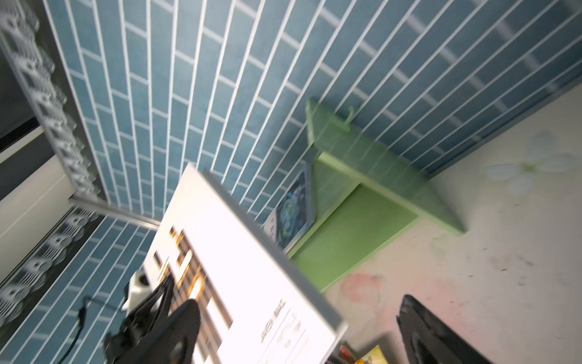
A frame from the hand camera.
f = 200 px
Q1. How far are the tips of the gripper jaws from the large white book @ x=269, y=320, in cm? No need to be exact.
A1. 11 cm

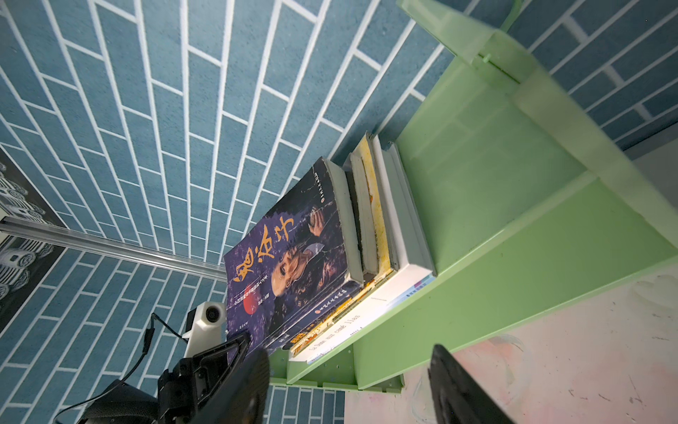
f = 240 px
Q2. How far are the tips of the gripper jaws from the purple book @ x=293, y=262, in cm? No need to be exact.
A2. 16 cm

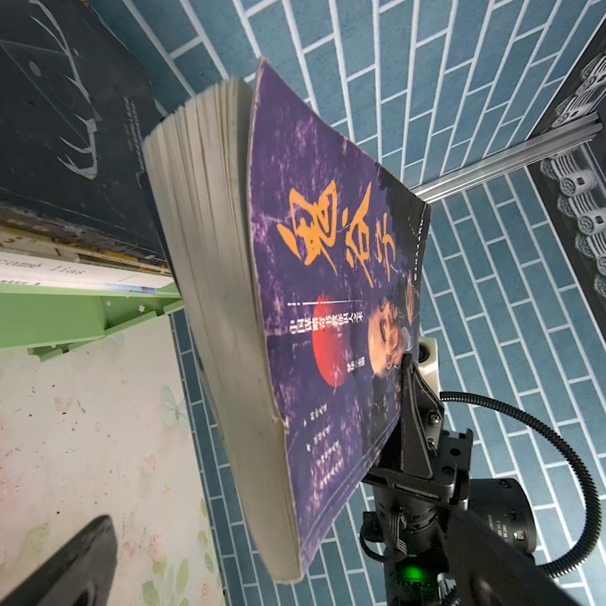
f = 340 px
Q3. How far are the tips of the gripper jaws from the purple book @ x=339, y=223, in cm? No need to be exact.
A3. 11 cm

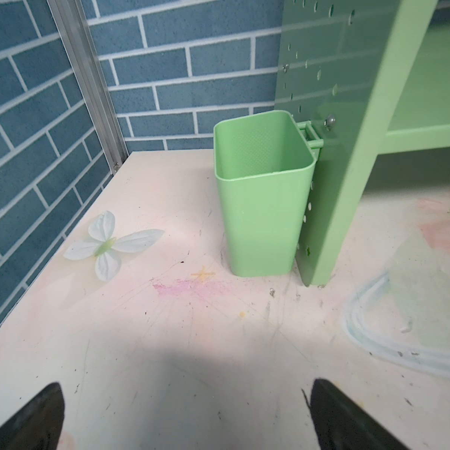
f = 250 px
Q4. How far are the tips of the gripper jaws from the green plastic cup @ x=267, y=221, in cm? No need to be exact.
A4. 12 cm

